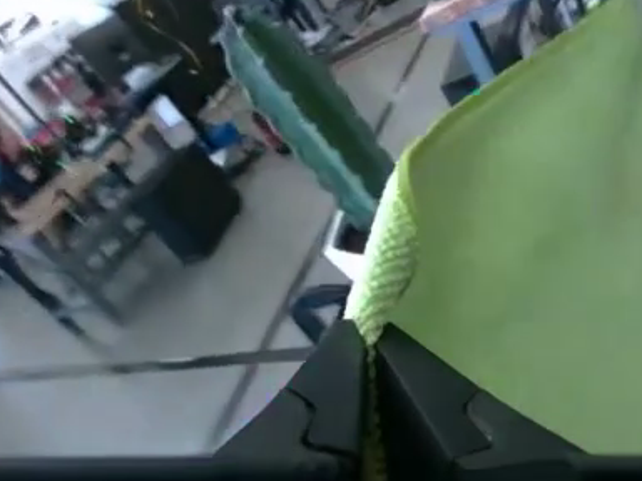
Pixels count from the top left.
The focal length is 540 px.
Need depth of point x=186, y=431 from the camera.
A) 2.27 metres
B) 1.58 metres
A
Point x=10, y=54 — depth?
A) 2.05 metres
B) 4.29 metres
B
From this vantage point, how far off is point x=278, y=244?
A) 0.51 metres
B) 0.94 metres
C) 3.19 metres
D) 1.73 metres
C
What's farther from the viewpoint: point x=19, y=384 or point x=211, y=406?
A) point x=211, y=406
B) point x=19, y=384
B
what depth is point x=216, y=116 at
A) 4.79 metres
B) 3.37 metres
C) 6.80 metres
D) 2.37 metres
A
